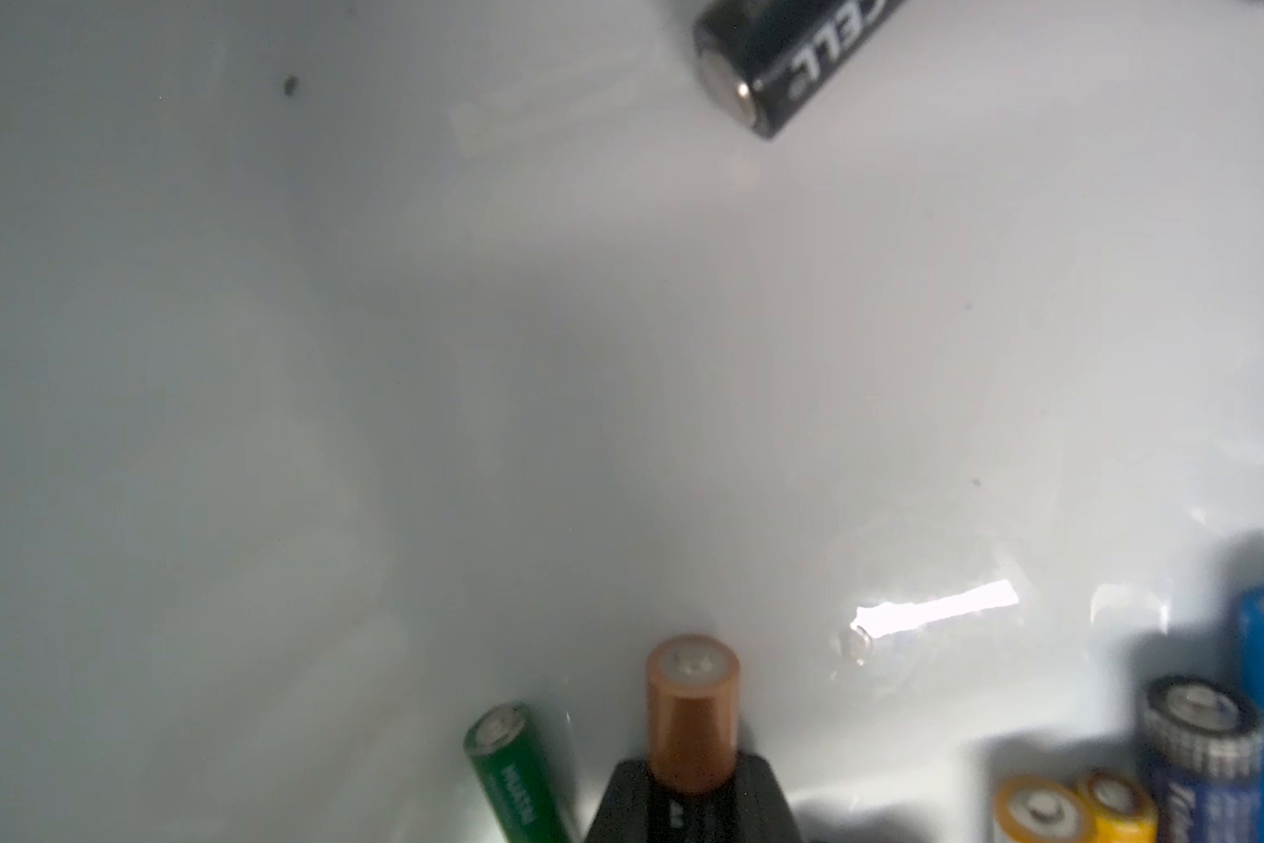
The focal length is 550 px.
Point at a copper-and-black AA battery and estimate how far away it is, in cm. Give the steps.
Location: (693, 668)
Edge pixels: (649, 772), (734, 772)
Span in pixels = 734 - 649 = 85 px
Physical span ≈ 1.3 cm
Depth = focal length * physical span / span in pixels = 550 * 1.3 / 85 = 8.4 cm
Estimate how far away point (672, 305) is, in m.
0.072
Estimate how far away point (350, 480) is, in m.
0.081
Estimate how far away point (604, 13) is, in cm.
6.3
